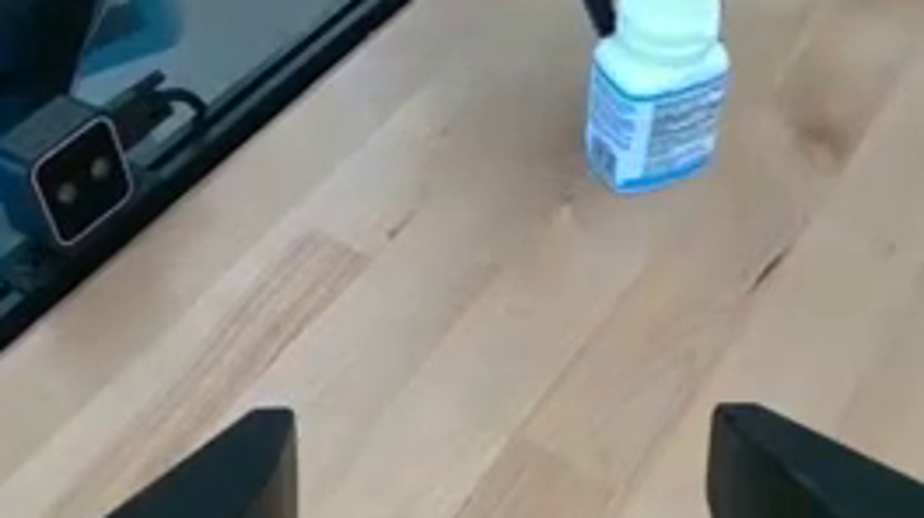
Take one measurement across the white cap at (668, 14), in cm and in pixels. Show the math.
Actual size ≈ 4.0 cm
Edges: (617, 14), (719, 14)
Size in the image = 719 - 617 = 102 px
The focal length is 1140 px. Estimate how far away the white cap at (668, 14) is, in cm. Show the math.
Distance from the camera = focal length * actual size / size in the image = 1140 * 4.0 / 102 = 44.7 cm
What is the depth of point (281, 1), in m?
2.06
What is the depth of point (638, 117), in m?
0.46
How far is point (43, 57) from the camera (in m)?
0.98
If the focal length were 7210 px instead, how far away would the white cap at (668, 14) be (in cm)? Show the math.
Distance from the camera = focal length * actual size / size in the image = 7210 * 4.0 / 102 = 282.7 cm
